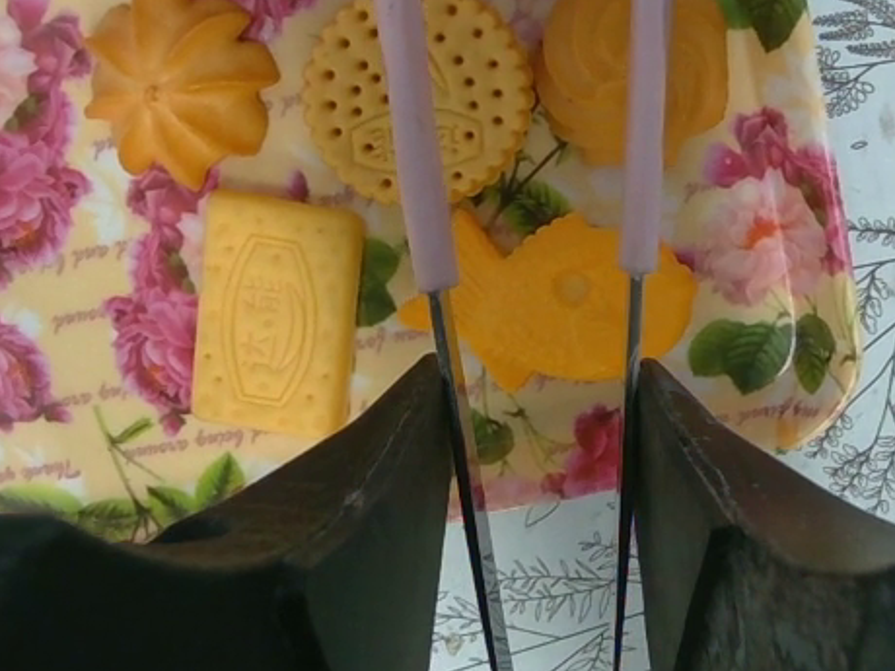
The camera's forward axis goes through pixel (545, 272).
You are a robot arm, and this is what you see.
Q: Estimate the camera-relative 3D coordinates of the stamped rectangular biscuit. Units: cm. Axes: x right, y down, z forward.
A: (-5.8, -0.6, 18.5)
